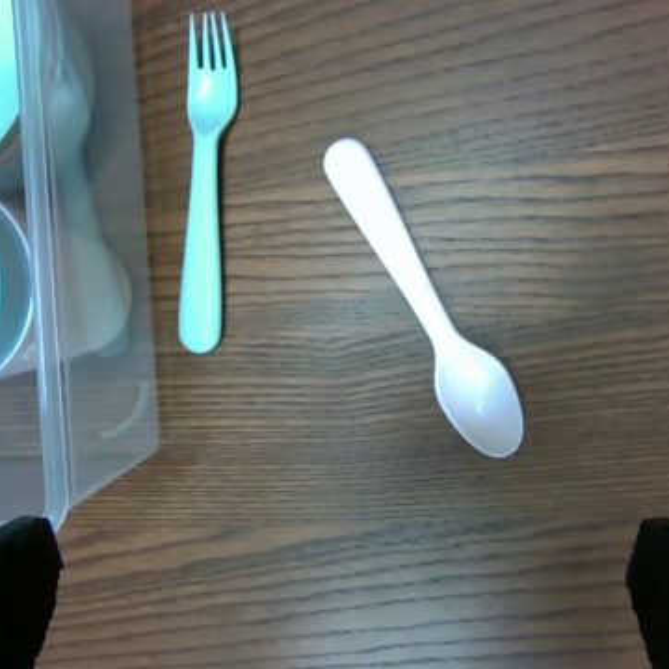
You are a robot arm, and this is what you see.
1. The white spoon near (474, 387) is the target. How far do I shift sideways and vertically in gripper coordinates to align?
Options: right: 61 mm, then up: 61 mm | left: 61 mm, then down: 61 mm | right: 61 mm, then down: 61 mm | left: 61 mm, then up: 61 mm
right: 61 mm, then down: 61 mm
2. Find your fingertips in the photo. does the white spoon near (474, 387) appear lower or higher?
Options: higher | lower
higher
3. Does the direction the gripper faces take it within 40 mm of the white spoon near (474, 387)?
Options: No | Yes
No
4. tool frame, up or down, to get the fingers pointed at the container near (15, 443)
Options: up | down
down
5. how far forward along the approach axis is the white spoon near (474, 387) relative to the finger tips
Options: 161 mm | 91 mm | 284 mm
161 mm
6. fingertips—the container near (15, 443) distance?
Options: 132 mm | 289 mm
289 mm
